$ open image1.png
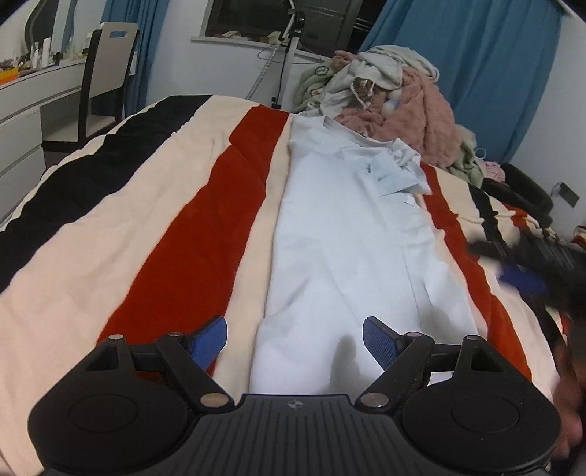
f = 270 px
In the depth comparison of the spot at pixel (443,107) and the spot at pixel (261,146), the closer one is the spot at pixel (261,146).
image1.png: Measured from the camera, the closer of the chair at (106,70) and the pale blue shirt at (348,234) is the pale blue shirt.
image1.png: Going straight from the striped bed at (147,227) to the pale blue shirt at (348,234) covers 21.3 cm.
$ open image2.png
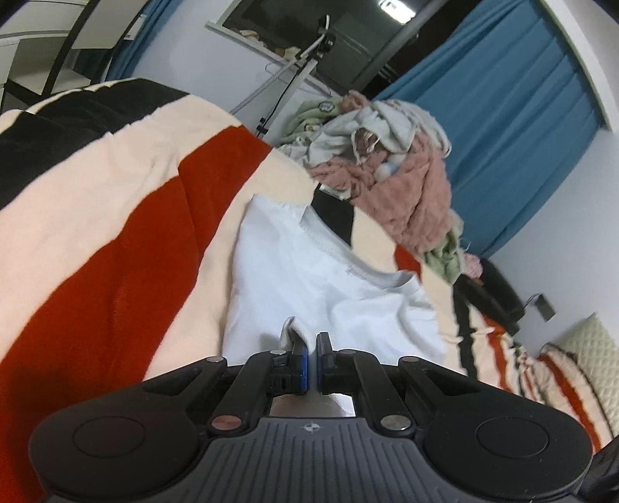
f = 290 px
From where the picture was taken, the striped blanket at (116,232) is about 18.1 cm away.
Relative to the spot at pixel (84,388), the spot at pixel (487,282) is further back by 155.1 cm.
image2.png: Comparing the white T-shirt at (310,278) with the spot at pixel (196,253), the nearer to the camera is the spot at pixel (196,253).
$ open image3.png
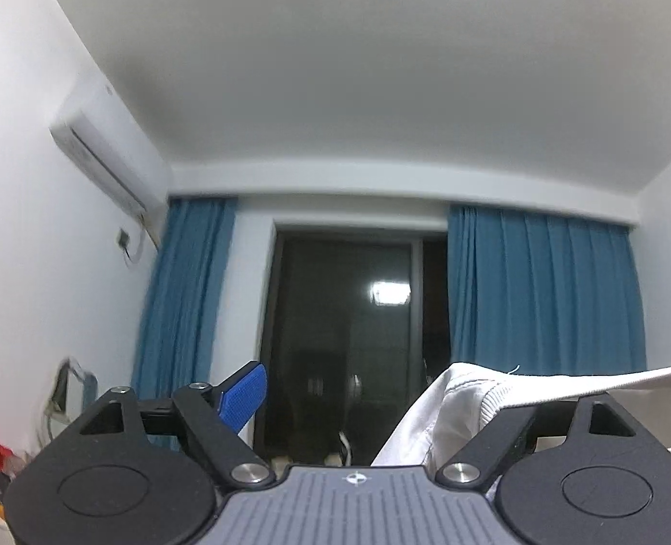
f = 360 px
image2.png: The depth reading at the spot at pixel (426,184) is 105.5 cm.
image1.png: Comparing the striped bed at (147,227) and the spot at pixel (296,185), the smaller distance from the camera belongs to the striped bed at (147,227).
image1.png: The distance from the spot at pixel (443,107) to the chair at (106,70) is 155.4 cm.
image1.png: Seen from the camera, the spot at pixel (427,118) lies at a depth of 100.0 cm.
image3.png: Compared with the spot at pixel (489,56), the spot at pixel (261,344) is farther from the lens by 79.4 cm.
